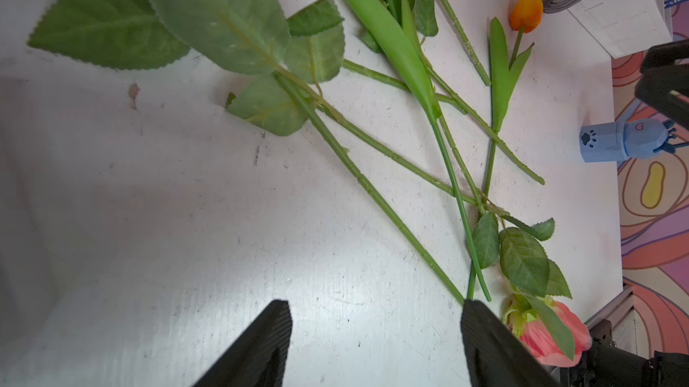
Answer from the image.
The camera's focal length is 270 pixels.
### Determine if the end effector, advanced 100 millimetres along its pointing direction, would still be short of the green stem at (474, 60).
yes

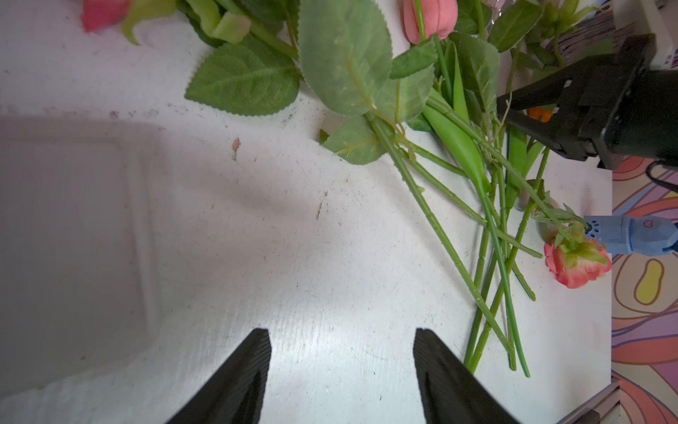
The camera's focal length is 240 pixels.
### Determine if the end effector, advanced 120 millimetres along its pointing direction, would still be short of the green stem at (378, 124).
no

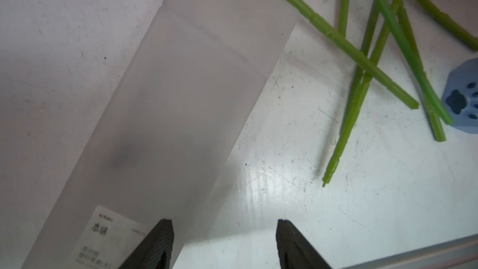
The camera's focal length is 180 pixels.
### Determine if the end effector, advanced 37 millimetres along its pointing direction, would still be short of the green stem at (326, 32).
yes

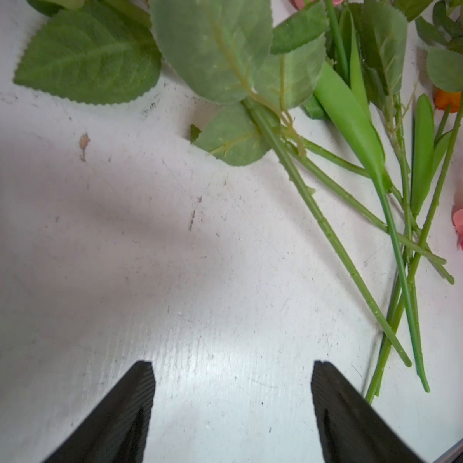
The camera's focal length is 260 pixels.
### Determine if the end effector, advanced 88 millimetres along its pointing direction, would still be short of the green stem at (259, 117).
no

